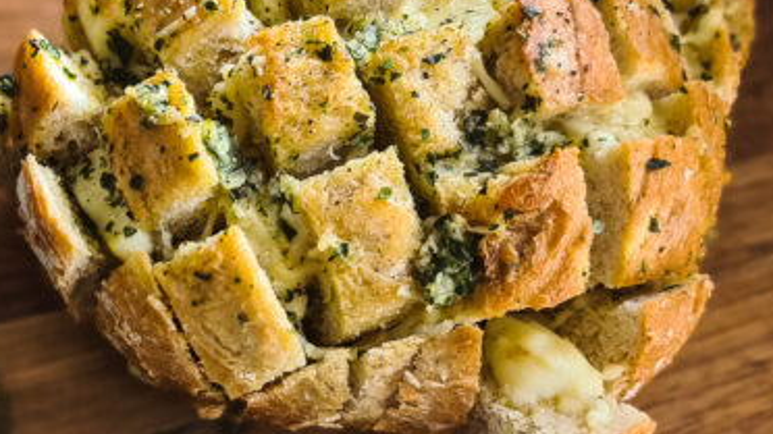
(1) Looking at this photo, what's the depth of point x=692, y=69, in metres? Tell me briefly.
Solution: 0.418 metres, roughly.
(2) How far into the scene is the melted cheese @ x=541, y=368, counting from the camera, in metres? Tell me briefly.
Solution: Roughly 0.394 metres from the viewpoint.
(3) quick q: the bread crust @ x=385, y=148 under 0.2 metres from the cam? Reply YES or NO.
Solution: NO
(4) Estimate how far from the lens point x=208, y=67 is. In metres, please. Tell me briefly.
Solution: 0.398 metres.
